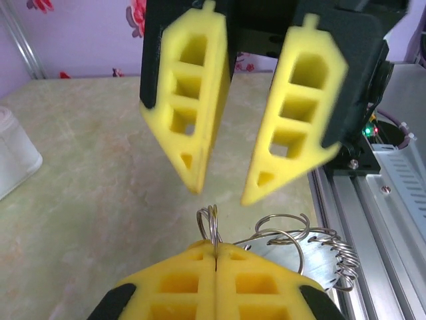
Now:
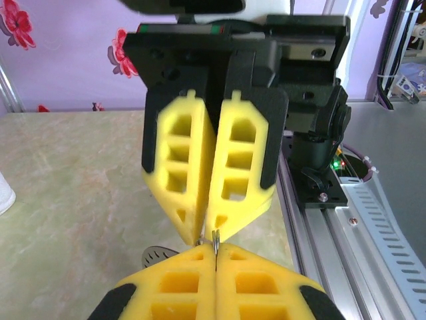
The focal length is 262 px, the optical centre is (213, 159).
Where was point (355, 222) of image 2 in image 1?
[388, 190]
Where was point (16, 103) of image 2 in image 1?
[38, 70]
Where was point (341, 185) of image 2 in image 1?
[374, 152]
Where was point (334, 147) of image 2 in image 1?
[370, 110]
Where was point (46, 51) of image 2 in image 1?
[64, 13]
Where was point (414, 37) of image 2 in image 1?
out of view
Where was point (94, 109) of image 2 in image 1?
[115, 75]
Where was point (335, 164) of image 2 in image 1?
[367, 130]
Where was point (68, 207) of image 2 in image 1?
[92, 170]
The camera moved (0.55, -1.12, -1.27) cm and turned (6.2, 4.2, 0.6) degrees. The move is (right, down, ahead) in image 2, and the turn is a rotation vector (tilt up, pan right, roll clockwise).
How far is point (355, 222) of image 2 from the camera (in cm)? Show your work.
Match in image 1: (388, 190)
Lens distortion: small
With the camera's turn undone = (388, 190) rotated by (-6.2, -4.2, -0.6) degrees = (365, 215)
Shift in x = 365 - 355 = 10 px
Pixels from centre = 365 - 213 = 152 px
Depth = (focal length · move right - pixels from centre · move ahead) / shift = (262 · 0.55 - 152 · (-1.27)) / 10 = (144.1 - (-193.04)) / 10 = 337.14 / 10 = 33.7 cm
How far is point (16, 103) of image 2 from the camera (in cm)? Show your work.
Match in image 1: (38, 70)
Lens distortion: small
With the camera's turn undone = (38, 70) rotated by (-6.2, -4.2, -0.6) degrees = (14, 99)
Shift in y = 99 - 103 = -4 px, too small to triangulate
Depth ≈ 75.6 cm
